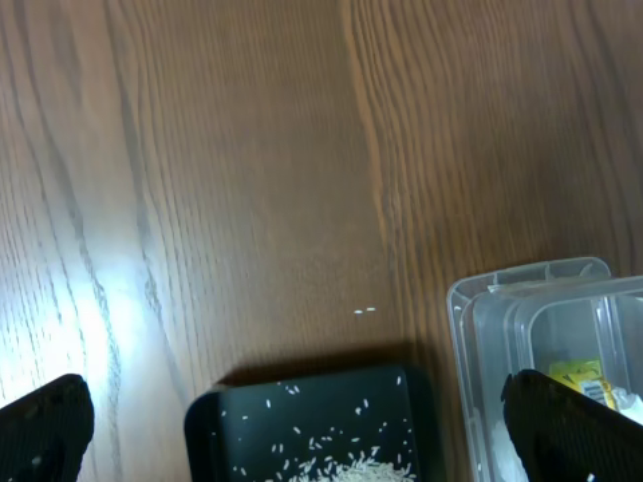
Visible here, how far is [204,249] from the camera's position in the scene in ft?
1.164

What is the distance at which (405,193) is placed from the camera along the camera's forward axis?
1.224 ft

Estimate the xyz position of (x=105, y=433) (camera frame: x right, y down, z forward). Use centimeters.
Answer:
(-17.8, 15.8, 34.5)

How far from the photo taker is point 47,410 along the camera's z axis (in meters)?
0.077

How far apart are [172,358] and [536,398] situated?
0.319 meters

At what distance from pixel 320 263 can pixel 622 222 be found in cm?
26.6

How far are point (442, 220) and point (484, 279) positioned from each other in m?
0.061

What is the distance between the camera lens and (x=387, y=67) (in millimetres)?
372

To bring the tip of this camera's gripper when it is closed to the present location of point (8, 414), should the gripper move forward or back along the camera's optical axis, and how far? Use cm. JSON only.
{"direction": "back", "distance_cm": 2.6}

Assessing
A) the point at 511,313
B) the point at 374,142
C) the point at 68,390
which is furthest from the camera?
the point at 374,142

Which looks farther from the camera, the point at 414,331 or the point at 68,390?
the point at 414,331

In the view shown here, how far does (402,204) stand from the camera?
1.223 ft

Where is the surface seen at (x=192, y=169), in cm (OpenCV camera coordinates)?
(-10.7, -5.9, 35.4)

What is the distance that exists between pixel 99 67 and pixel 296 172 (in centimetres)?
18.5

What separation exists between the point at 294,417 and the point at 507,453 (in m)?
0.177

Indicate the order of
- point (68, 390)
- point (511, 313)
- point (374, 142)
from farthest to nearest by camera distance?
point (374, 142), point (511, 313), point (68, 390)

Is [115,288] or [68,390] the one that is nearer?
[68,390]

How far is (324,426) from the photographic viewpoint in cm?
36.2

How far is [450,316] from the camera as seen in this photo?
1.230ft

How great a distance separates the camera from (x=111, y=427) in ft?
1.133

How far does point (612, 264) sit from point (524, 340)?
0.150m

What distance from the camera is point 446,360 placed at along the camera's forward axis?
14.76 inches

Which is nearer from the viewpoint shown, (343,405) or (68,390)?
(68,390)

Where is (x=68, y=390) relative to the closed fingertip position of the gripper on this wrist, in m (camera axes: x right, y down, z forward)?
(-0.044, -0.004, -0.011)

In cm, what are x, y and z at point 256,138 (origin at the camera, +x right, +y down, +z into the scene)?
(-5.5, -8.5, 36.0)

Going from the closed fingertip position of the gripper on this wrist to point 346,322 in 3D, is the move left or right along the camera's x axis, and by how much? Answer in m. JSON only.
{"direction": "right", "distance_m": 0.027}

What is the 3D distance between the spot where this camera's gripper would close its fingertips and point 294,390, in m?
0.280
